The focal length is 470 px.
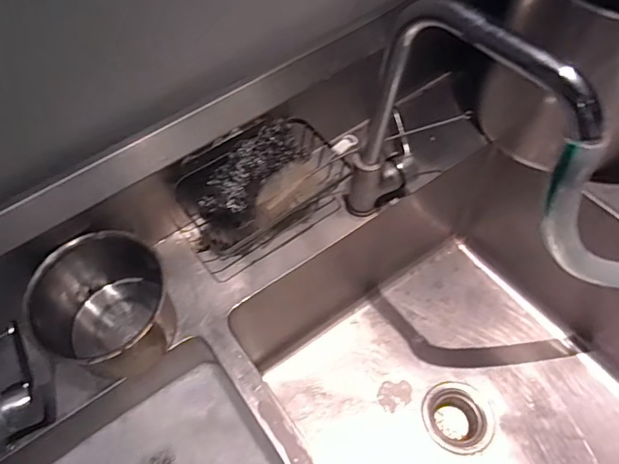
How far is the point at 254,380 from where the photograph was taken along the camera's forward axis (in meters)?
0.544

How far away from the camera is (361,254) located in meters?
0.911

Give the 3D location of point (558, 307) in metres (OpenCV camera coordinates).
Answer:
(0.452, 0.138, 0.907)

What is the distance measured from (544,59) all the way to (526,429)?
26.08 inches

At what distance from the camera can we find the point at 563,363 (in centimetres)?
87.0

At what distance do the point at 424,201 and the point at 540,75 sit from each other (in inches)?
25.09

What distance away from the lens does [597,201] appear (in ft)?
2.262

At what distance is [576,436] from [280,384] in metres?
0.484

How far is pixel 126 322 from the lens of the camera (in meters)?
0.595

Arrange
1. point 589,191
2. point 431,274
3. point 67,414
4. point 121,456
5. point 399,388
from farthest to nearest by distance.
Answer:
1. point 431,274
2. point 399,388
3. point 589,191
4. point 121,456
5. point 67,414

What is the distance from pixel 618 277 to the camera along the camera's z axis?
55.1 centimetres

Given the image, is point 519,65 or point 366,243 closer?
point 519,65

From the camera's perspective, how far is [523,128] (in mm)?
720

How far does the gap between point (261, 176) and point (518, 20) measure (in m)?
0.392

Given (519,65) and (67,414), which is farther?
(67,414)

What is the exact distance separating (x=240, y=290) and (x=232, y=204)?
0.125 metres

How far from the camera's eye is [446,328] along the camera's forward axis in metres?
0.910

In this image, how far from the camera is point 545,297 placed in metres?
0.921

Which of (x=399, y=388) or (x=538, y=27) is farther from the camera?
(x=399, y=388)

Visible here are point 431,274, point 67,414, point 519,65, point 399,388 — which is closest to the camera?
point 519,65

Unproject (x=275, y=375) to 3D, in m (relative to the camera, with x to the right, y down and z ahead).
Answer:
(-0.060, 0.252, 0.830)

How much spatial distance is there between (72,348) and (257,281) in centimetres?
24.5

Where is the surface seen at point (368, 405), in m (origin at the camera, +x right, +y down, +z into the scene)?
(0.099, 0.296, 0.816)
